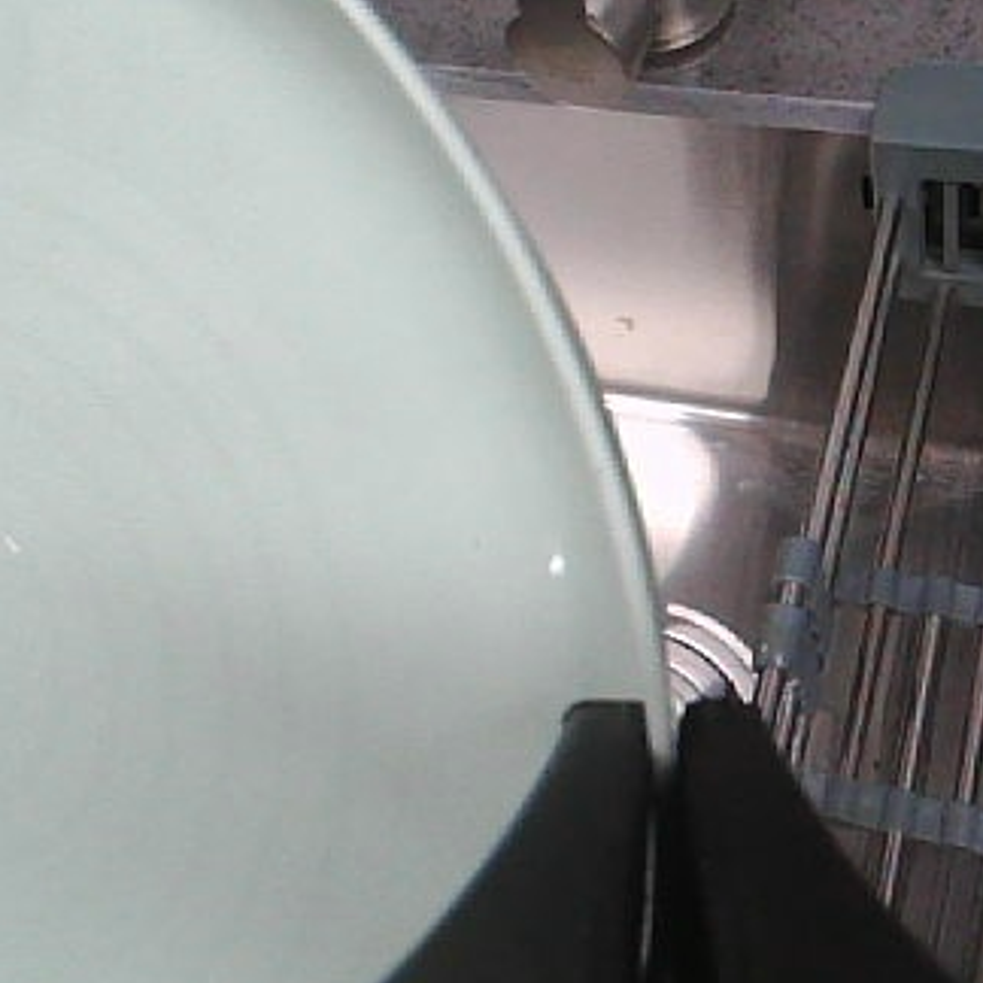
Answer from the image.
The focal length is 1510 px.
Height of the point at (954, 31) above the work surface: 0.00 meters
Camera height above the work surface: 0.38 meters
